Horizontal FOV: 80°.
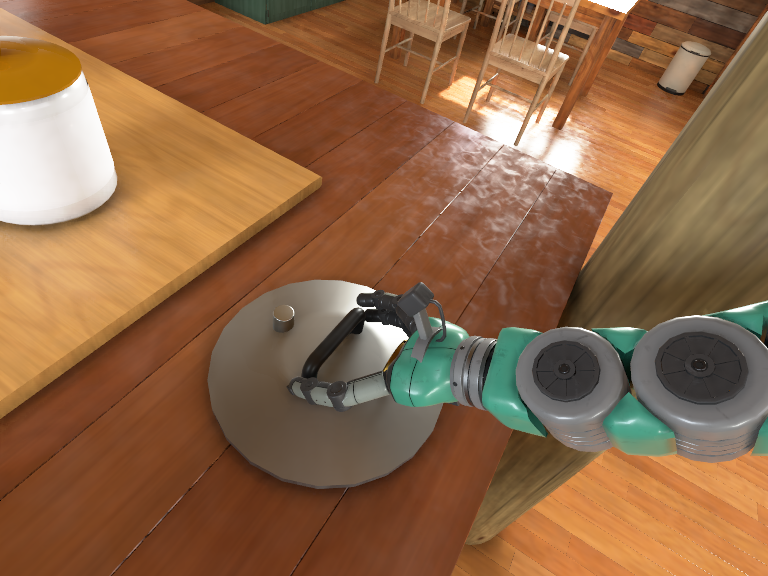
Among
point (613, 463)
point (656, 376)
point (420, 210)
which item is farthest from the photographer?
point (613, 463)

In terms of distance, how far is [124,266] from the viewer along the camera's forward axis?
55.1cm

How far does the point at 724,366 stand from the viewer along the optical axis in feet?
0.863

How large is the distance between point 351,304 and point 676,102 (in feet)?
14.981

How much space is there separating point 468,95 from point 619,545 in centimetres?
291.5

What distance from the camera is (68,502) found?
39.8 cm

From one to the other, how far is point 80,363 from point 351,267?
0.339 m

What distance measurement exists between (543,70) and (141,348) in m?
2.775

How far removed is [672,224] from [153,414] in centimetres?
61.2

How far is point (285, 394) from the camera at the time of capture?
0.465 m

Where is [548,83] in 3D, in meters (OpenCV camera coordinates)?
(1.349, -1.677, 3.733)

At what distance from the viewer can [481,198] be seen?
0.819 m

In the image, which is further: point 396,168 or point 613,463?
point 613,463

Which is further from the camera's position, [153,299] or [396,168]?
[396,168]

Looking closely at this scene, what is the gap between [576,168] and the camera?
2.868 m

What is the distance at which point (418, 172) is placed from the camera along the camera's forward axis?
0.839m

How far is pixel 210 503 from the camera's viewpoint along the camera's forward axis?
1.368 ft

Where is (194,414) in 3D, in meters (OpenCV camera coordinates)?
(-0.195, 0.130, 0.469)

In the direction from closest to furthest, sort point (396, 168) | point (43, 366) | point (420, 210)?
point (43, 366) → point (420, 210) → point (396, 168)

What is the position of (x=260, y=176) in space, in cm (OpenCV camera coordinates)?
(-19.4, -17.5, 71.4)

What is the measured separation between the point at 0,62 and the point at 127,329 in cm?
30.9

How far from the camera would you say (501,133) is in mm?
3005

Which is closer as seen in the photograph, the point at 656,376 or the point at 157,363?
the point at 656,376
